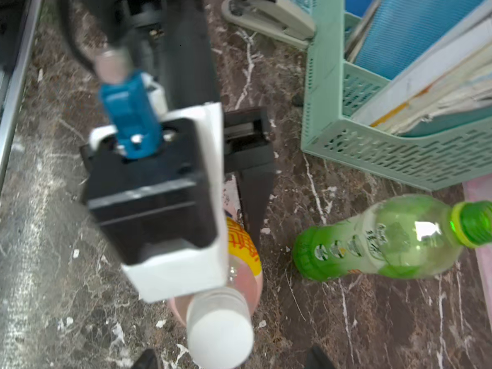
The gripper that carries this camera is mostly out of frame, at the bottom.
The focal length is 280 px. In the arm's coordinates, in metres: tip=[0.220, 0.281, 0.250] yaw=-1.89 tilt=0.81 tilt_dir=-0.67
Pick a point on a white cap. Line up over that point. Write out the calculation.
White cap: pixel (220, 340)
Spot straight below the gripper: (212, 350)
Gap right in the image: about 0.003 m
Gap up in the image: about 0.004 m
Image right, in the arm's axes = (cos(yaw), sin(yaw)) = (cos(-1.89), sin(-1.89)) = (-0.314, -0.949)
Image up, in the arm's axes = (-sin(yaw), cos(yaw)) = (0.949, -0.314)
Move = gap right * image right + gap up * image up = 0.003 * (-0.314, -0.949) + 0.004 * (0.949, -0.314) = (0.003, -0.004) m
Goal = tip + move = (0.220, 0.281) + (0.003, -0.004) = (0.223, 0.277) m
Distance to move = sqrt(0.003^2 + (-0.004)^2) = 0.005 m
Lined up before moving (within 0.02 m)? 0.005 < 0.02, so yes
